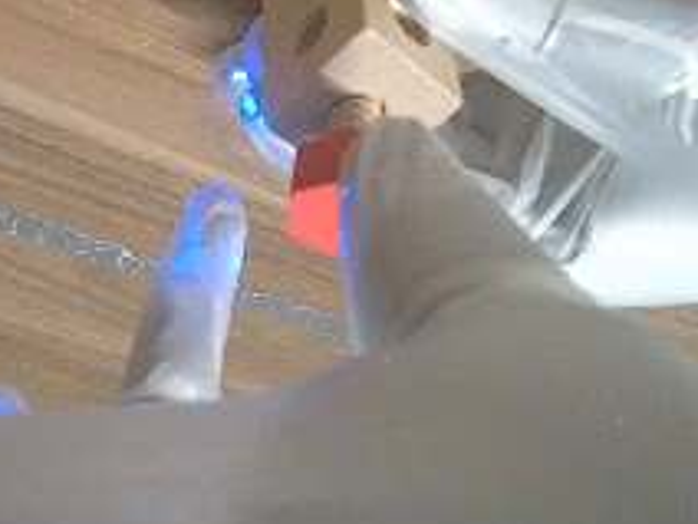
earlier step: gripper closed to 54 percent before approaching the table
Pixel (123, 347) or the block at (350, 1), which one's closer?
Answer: The block at (350, 1) is closer.
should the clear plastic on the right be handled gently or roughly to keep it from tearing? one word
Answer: gently
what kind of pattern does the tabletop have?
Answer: it has a streaky brown wood grain pattern.
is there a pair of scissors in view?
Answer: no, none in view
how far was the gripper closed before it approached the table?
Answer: 54 percent
